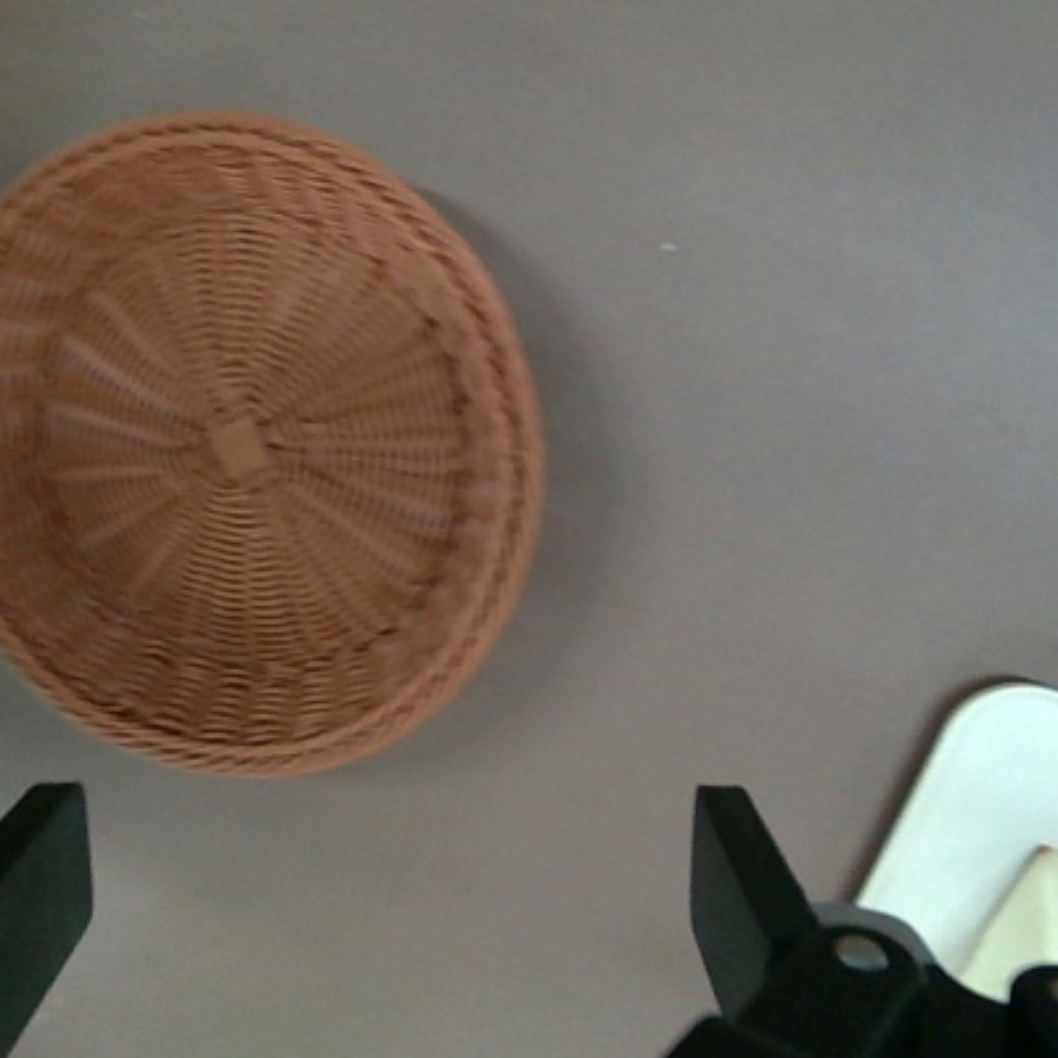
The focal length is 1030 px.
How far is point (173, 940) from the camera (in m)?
0.560
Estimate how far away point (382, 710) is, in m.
0.443
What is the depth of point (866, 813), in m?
0.469
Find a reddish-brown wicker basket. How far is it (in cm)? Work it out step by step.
Pixel: (231, 445)
Opposite edges: (125, 125), (337, 763)
Size in pixels = √((337 − 125)² + (763 − 125)²) = 672 px
Actual size ≈ 28.7 cm
Depth = focal length × actual size ÷ size in pixels = 1030 × 28.7 ÷ 672 = 44.0 cm
